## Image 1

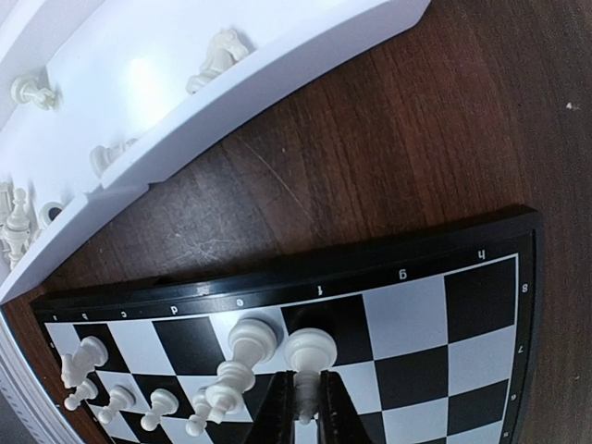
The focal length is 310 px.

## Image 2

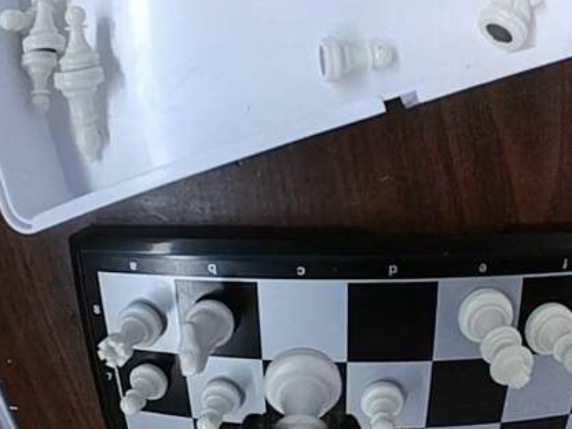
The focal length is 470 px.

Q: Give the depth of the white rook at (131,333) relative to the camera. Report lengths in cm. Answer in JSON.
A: {"answer_cm": 16.0}
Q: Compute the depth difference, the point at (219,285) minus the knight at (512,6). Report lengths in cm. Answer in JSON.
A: {"answer_cm": 3.4}
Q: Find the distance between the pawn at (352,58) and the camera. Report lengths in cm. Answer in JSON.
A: {"answer_cm": 14.7}
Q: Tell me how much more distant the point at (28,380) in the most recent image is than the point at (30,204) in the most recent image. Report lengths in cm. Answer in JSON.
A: {"answer_cm": 5.7}
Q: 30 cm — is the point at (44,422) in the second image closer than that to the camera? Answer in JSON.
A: {"answer": true}
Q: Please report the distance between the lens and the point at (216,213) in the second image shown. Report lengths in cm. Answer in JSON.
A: {"answer_cm": 17.7}
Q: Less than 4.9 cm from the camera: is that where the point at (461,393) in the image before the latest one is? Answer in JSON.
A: {"answer": false}
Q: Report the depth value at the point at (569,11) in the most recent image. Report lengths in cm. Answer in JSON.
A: {"answer_cm": 13.9}
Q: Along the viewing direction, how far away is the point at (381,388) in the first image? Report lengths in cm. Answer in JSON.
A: {"answer_cm": 12.0}
